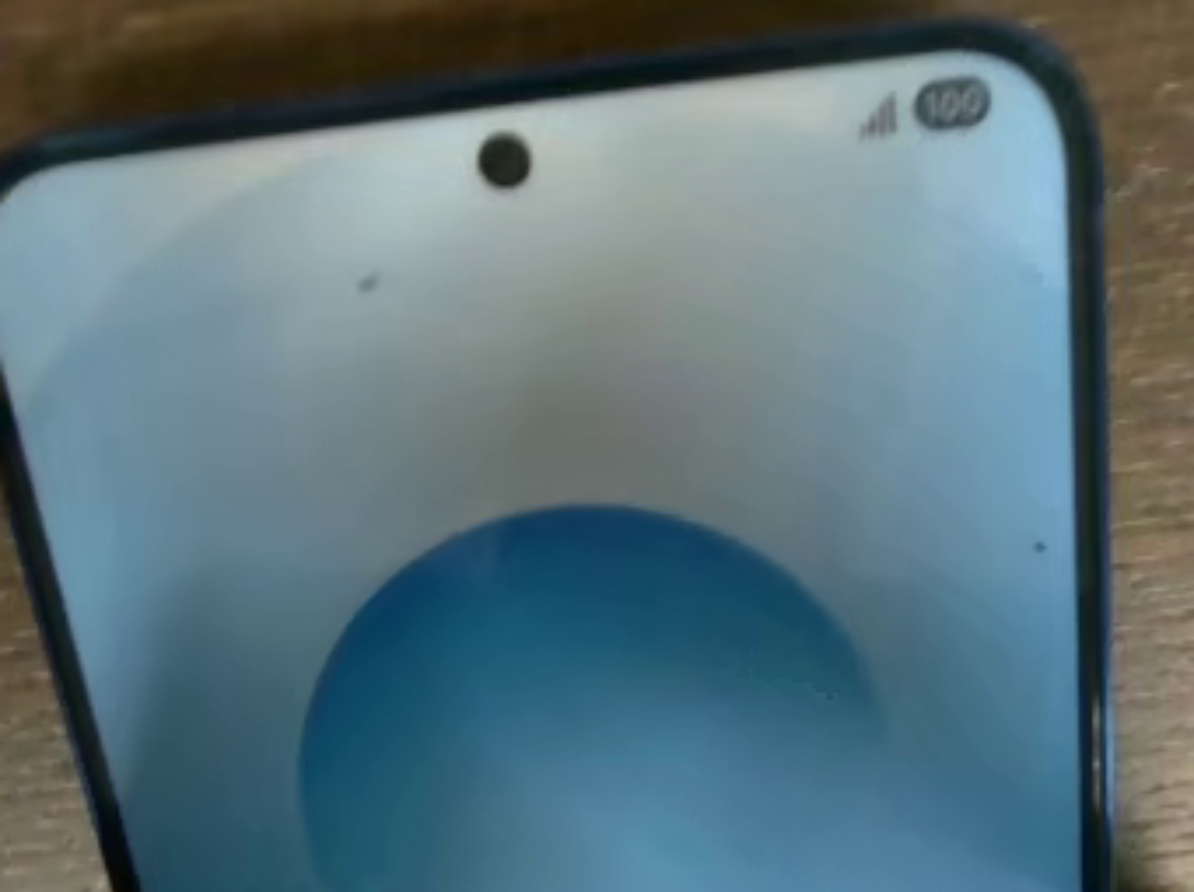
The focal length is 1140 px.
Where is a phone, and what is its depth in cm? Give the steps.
Location: (537, 386)
Edges: (51, 652), (1105, 628)
Span in the image = √((1105 - 51)² + (652 - 628)²) = 1054 px
Physical span ≈ 7.4 cm
Distance = focal length · physical span / span in the image = 1140 · 7.4 / 1054 = 8.0 cm
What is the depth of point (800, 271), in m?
0.072
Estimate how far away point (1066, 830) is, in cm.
8.2
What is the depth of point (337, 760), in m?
0.081
